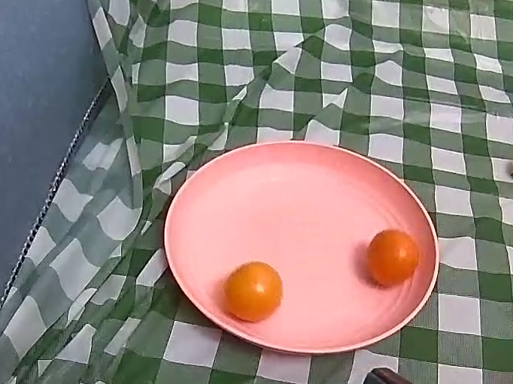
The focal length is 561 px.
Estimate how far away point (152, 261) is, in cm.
38.8
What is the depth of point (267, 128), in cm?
50.2
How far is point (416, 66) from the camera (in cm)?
55.4
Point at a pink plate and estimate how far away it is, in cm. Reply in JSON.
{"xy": [296, 186], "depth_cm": 44.4}
